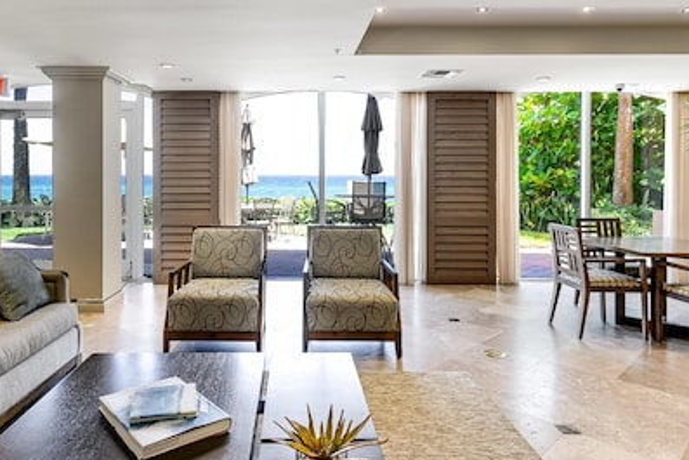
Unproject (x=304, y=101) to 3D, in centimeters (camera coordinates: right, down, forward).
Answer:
(-55, -173, 724)

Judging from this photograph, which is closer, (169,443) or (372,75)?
(169,443)

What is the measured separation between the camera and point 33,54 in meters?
4.36

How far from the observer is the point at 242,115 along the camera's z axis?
6721mm

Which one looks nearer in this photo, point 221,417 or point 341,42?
point 221,417

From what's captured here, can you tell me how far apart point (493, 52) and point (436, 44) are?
0.50 meters

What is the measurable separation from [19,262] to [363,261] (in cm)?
256

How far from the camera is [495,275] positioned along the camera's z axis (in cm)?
706

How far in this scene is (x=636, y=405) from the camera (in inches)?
137

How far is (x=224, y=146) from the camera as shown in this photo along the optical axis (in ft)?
21.4

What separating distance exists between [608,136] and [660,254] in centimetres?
343

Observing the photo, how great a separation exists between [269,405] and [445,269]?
499 centimetres

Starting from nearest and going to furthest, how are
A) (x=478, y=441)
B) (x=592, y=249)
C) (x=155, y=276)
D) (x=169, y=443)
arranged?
(x=169, y=443) < (x=478, y=441) < (x=592, y=249) < (x=155, y=276)

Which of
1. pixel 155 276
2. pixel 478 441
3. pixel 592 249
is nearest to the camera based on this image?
pixel 478 441

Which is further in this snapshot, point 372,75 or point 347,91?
point 347,91

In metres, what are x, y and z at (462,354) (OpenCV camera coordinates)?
(0.85, 0.91, 4.30)

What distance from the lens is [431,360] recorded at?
4152mm

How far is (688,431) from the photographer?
10.4ft

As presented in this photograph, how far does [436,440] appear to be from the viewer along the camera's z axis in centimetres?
289

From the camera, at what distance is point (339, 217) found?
27.2 ft

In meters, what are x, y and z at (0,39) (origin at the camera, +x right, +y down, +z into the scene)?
(-2.60, -1.44, 3.82)

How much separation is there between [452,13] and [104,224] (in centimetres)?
369

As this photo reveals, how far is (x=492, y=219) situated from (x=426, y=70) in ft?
7.70
